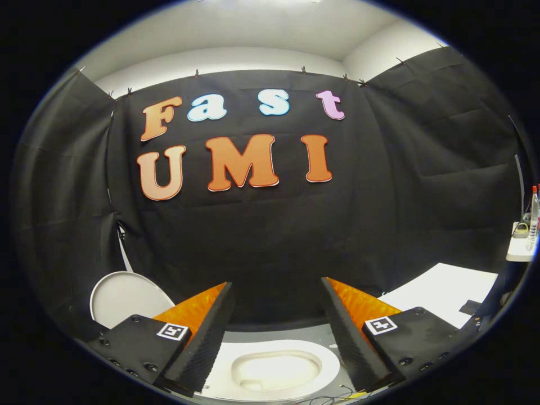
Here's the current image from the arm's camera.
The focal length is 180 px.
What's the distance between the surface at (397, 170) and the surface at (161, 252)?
Roughly 1842 mm.
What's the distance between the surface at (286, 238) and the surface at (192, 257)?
Roughly 628 mm.
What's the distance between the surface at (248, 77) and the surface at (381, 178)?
Roughly 1334 mm.
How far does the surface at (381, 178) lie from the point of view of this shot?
Roughly 1150 mm.
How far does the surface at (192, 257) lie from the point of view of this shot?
Roughly 1083 mm.
